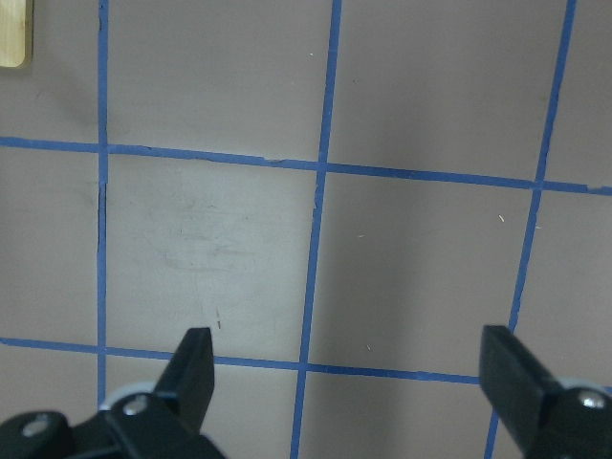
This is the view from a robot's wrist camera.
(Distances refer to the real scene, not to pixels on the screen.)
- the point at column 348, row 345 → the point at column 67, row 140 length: 39.0 cm
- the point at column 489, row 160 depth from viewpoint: 48.8 cm
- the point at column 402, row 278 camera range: 51.2 cm
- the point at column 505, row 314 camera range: 51.9 cm
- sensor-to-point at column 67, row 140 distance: 48.5 cm
